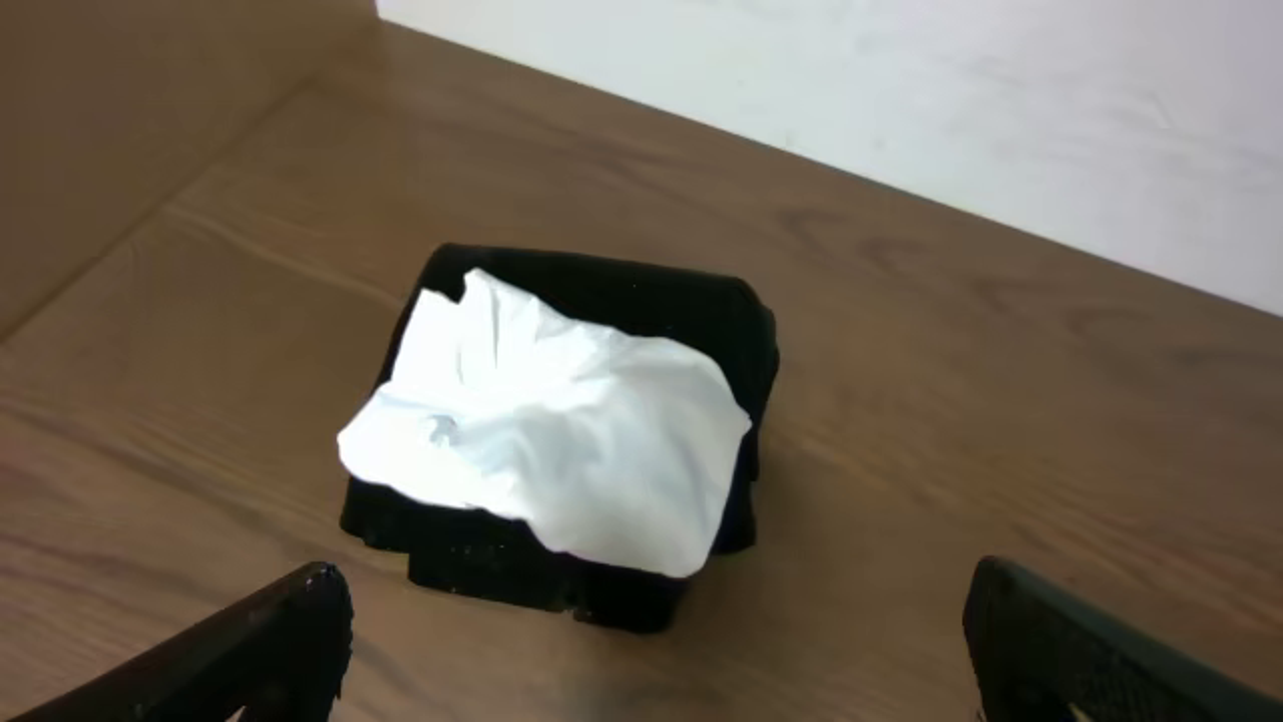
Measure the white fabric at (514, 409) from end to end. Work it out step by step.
Real size: about 22.1 cm
Edges: (394, 366), (727, 487)
Size in pixels = sqrt((727 - 394)^2 + (487 - 366)^2) = 354 px
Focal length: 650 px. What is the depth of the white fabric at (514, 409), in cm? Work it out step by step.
Depth = focal length * real size / size in pixels = 650 * 22.1 / 354 = 40.6 cm
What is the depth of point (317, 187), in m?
0.596
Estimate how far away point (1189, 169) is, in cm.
57.8
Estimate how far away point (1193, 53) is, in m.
0.513
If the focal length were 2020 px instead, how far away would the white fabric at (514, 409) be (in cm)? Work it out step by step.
Depth = focal length * real size / size in pixels = 2020 * 22.1 / 354 = 126.1 cm
